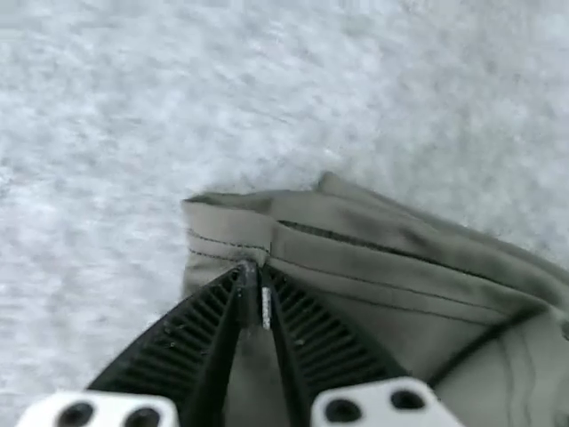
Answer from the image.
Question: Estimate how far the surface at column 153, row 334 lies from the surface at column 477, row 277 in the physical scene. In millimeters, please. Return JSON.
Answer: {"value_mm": 118}

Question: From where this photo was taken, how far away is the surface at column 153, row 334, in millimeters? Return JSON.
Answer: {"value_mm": 95}

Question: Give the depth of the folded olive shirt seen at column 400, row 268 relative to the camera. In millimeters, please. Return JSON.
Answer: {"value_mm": 146}

